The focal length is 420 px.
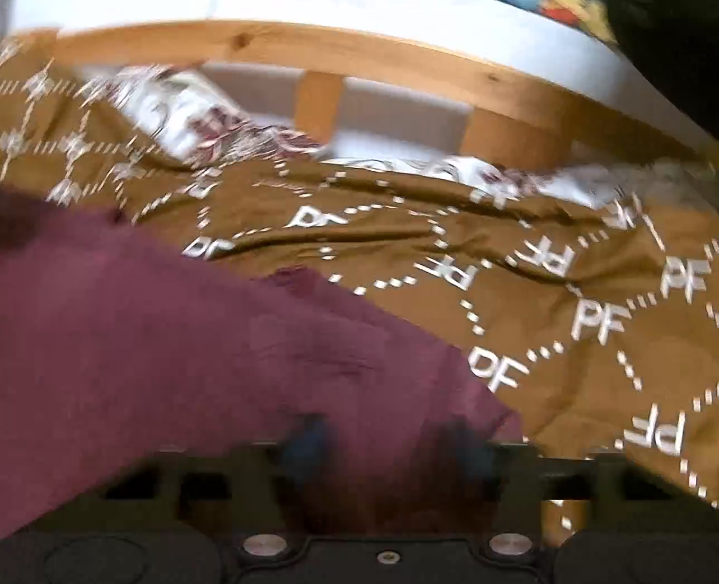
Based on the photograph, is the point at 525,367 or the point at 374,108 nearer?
the point at 525,367

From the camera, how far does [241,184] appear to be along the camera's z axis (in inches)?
12.13

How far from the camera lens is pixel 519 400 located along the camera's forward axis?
0.662 feet

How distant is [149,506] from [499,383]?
187 millimetres

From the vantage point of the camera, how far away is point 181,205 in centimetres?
28.5

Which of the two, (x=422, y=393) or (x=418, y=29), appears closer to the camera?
(x=422, y=393)

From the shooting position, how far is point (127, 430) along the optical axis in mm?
158

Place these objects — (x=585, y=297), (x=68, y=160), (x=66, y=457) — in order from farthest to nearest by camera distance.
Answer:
1. (x=68, y=160)
2. (x=585, y=297)
3. (x=66, y=457)

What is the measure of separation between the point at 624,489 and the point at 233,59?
0.514m

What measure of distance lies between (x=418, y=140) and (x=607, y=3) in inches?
10.82

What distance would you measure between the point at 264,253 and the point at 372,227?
0.070 metres

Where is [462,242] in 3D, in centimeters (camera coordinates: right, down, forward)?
(6.5, -3.2, 26.1)

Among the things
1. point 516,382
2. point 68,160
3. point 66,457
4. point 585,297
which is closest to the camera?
point 66,457

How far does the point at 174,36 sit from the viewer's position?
1.364ft

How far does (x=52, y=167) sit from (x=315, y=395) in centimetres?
35.0

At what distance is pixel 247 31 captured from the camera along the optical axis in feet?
1.329

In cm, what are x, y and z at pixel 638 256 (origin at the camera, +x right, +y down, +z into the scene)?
(17.4, -2.5, 22.1)

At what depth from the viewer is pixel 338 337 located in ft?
0.695

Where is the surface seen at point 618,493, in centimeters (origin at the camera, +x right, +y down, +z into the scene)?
(4.9, 3.8, 6.2)

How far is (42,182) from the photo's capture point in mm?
301

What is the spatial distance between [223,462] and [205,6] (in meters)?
0.594

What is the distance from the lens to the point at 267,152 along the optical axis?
41.3cm

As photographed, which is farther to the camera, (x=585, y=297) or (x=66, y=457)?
(x=585, y=297)
